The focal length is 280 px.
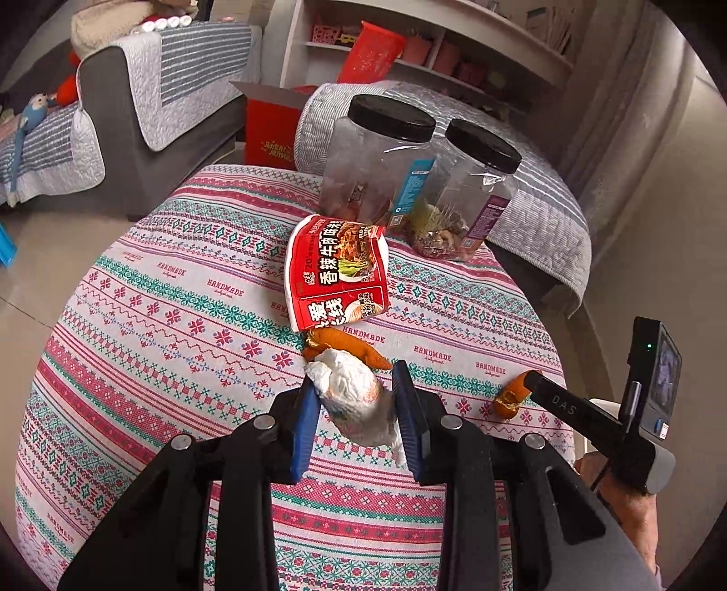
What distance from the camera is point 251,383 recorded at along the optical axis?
0.688 feet

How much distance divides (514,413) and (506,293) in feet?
0.537

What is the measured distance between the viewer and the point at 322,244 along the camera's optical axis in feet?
0.810

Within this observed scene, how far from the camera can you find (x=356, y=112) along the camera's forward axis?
22.7 centimetres

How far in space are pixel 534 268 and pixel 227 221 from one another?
501 millimetres

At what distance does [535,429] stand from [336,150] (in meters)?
0.373

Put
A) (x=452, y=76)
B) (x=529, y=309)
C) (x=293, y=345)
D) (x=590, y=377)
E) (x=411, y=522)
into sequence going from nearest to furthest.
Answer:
(x=411, y=522), (x=293, y=345), (x=529, y=309), (x=590, y=377), (x=452, y=76)

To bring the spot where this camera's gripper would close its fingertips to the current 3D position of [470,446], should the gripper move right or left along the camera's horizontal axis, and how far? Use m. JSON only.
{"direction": "right", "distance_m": 0.031}

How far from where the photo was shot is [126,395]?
0.167 meters

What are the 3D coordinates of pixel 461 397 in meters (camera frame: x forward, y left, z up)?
(0.245, -0.099, -0.093)

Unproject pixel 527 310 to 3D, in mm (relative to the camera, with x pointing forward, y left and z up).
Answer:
(327, -227, -13)

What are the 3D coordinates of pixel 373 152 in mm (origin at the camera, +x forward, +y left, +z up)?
(242, -15, 142)

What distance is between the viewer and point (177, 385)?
0.189 meters

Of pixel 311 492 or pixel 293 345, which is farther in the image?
pixel 293 345

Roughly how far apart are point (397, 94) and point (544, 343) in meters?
0.481

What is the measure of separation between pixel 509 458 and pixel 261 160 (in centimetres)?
86.6

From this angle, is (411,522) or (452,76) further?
(452,76)

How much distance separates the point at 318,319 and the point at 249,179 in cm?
25.4

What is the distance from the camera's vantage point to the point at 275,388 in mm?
213

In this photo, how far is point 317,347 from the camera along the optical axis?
233mm

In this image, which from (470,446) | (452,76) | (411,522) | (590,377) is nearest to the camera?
(470,446)

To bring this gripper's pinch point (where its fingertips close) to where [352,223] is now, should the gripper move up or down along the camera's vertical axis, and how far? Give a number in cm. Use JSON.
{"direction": "up", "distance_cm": 11.1}

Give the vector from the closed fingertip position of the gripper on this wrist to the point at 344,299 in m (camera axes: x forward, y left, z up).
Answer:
(0.106, 0.011, 0.036)

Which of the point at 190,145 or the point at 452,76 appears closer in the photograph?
the point at 190,145

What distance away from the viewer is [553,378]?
28.0 cm

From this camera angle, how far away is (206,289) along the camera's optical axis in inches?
9.68

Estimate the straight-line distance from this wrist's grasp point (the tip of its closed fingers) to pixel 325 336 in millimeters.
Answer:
108
